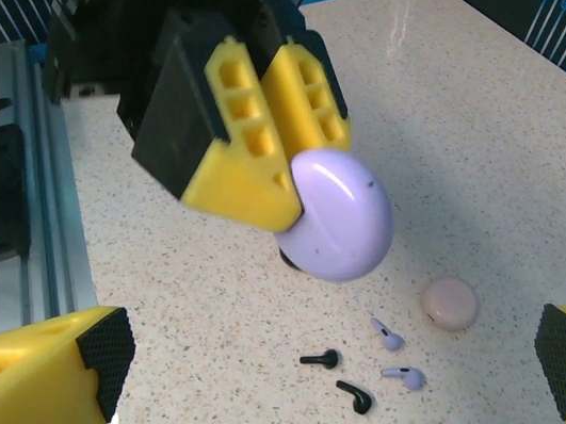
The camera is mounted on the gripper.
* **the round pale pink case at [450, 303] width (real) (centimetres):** 5
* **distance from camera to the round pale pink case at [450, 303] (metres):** 0.38
